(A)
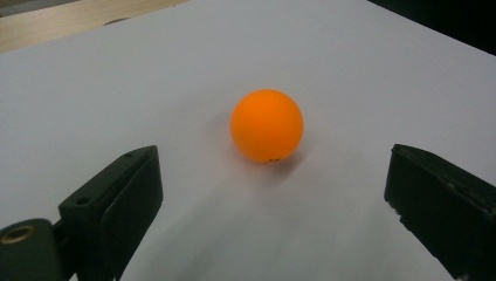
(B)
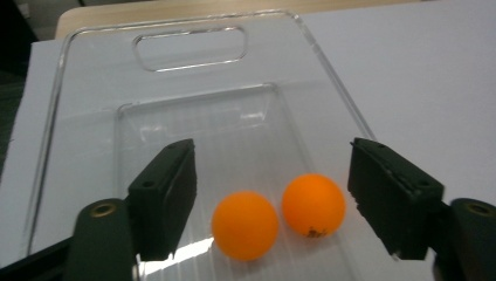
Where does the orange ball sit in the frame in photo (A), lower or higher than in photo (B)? higher
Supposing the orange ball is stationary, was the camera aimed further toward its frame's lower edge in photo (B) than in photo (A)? no
